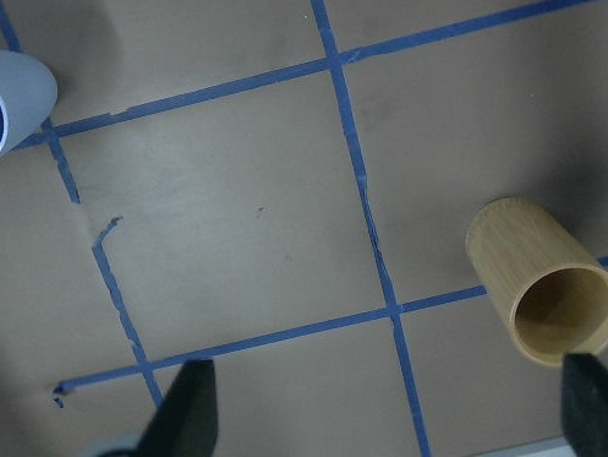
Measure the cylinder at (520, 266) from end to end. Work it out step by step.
Actual size ≈ 14.9 cm
Edge pixels: (474, 217), (600, 350)
Apparent size = sqrt((600 - 474)^2 + (350 - 217)^2) = 183 px
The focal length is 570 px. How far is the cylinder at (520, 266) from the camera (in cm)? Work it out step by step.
Depth = focal length * actual size / apparent size = 570 * 14.9 / 183 = 46.4 cm
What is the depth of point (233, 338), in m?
0.541
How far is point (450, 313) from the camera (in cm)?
54.0
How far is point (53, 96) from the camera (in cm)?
45.3
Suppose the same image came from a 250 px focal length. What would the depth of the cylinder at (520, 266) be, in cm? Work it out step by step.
Depth = focal length * actual size / apparent size = 250 * 14.9 / 183 = 20.4 cm
